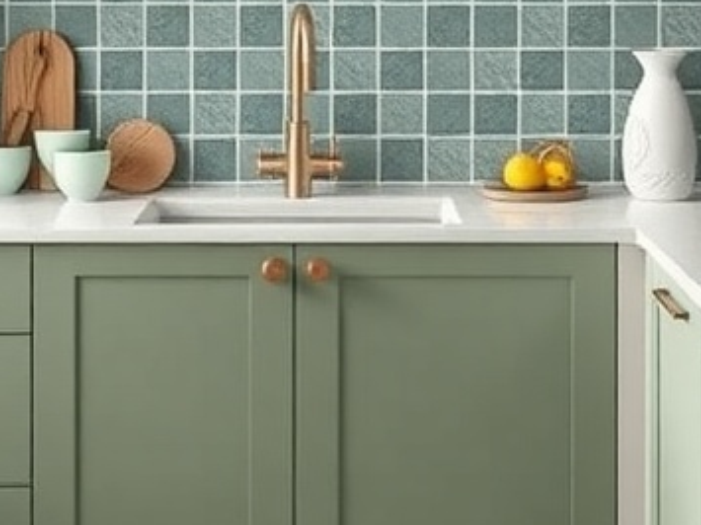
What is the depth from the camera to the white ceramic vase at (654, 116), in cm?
427.0
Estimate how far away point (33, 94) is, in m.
4.438
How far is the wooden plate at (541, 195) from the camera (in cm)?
411.3
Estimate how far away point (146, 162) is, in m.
4.406
